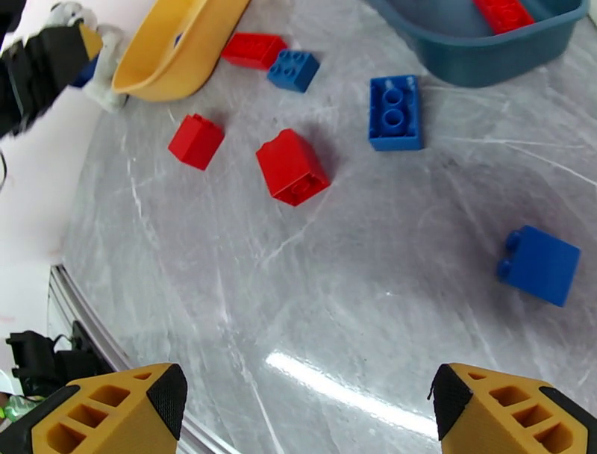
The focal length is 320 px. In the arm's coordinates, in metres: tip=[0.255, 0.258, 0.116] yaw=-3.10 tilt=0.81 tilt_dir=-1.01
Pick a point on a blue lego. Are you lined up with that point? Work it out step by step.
Blue lego: pixel (539, 266)
Spot straight below the gripper: (390, 338)
Gap right in the picture ≈ 0.090 m
Gap up in the picture ≈ 0.035 m
Picture right, in the arm's axes = (cos(yaw), sin(yaw)) = (cos(-3.10), sin(-3.10)) = (-0.999, -0.042)
Picture up, in the arm's axes = (-sin(yaw), cos(yaw)) = (0.042, -0.999)
Move = gap right · picture right + gap up · picture up = 0.090 · (-0.999, -0.042) + 0.035 · (0.042, -0.999) = (-0.088, -0.039) m
Target = tip + move = (0.255, 0.258) + (-0.088, -0.039) = (0.167, 0.219) m
Distance to move = √((-0.088)² + (-0.039)²) = 0.096 m
Lined up (within 0.02 m)? 0.096 ≥ 0.02, so no
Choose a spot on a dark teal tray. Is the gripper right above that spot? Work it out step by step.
Dark teal tray: pixel (446, 41)
Spot straight below the gripper: (390, 338)
Gap right in the picture ≈ 0.059 m
Gap up in the picture ≈ 0.150 m
Picture right, in the arm's axes = (cos(yaw), sin(yaw)) = (cos(-3.10), sin(-3.10)) = (-0.999, -0.042)
Picture up, in the arm's axes = (-sin(yaw), cos(yaw)) = (0.042, -0.999)
Move = gap right · picture right + gap up · picture up = 0.059 · (-0.999, -0.042) + 0.150 · (0.042, -0.999) = (-0.053, -0.152) m
Target = tip + move = (0.255, 0.258) + (-0.053, -0.152) = (0.202, 0.106) m
Distance to move = √((-0.053)² + (-0.152)²) = 0.161 m
Lined up (within 0.02 m)? 0.161 ≥ 0.02, so no
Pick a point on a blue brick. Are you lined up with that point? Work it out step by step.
Blue brick: pixel (395, 114)
Spot straight below the gripper: (390, 338)
Gap right in the picture ≈ 0.017 m
Gap up in the picture ≈ 0.137 m
Picture right, in the arm's axes = (cos(yaw), sin(yaw)) = (cos(-3.10), sin(-3.10)) = (-0.999, -0.042)
Picture up, in the arm's axes = (-sin(yaw), cos(yaw)) = (0.042, -0.999)
Move = gap right · picture right + gap up · picture up = 0.017 · (-0.999, -0.042) + 0.137 · (0.042, -0.999) = (-0.011, -0.138) m
Target = tip + move = (0.255, 0.258) + (-0.011, -0.138) = (0.244, 0.120) m
Distance to move = √((-0.011)² + (-0.138)²) = 0.138 m
Lined up (within 0.02 m)? 0.138 ≥ 0.02, so no
